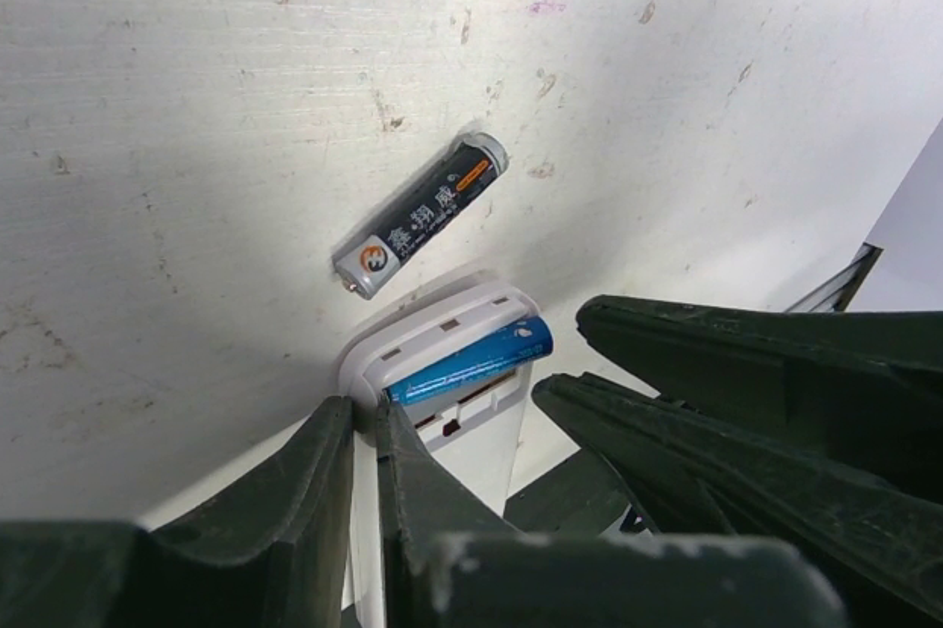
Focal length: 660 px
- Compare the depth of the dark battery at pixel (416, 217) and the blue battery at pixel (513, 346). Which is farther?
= blue battery
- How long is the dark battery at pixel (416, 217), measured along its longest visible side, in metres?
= 0.043
